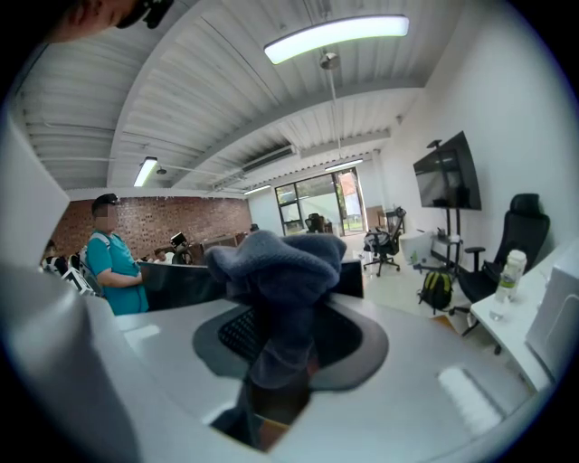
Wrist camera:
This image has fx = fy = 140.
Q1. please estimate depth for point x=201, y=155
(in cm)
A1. Roughly 232.1 cm from the viewpoint.

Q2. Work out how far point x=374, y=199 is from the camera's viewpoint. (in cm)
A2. The depth is 407.1 cm.

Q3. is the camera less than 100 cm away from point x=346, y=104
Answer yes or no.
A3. No.

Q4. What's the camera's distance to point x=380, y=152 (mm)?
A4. 3483 mm from the camera.

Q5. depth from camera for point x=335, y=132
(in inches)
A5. Estimated at 102.8 in.

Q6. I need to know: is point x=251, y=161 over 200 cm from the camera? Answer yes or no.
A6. Yes.

